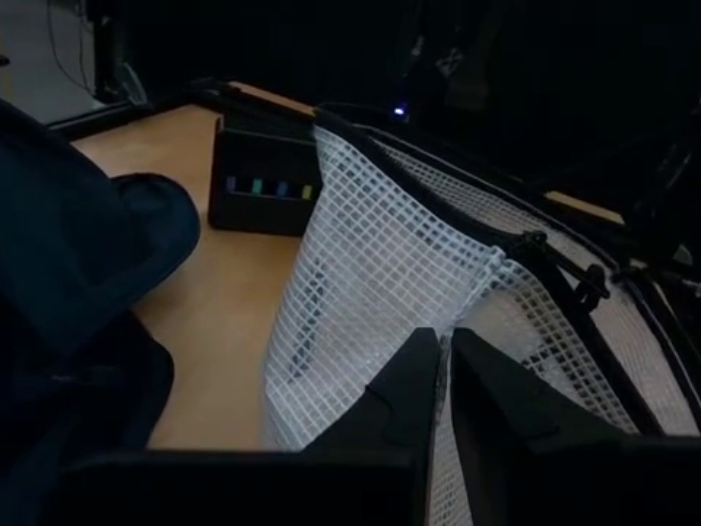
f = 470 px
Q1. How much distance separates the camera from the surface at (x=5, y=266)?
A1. From where the picture was taken, the surface at (x=5, y=266) is about 24.5 centimetres away.

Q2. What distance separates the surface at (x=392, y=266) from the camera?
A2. By my estimate, the surface at (x=392, y=266) is 12.6 centimetres from the camera.

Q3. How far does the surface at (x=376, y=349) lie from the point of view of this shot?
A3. The surface at (x=376, y=349) sits 12.8 centimetres from the camera.

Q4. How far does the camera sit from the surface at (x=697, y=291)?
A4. The camera's distance to the surface at (x=697, y=291) comes out to 65.4 centimetres.

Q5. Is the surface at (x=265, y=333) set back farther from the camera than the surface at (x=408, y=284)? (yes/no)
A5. Yes

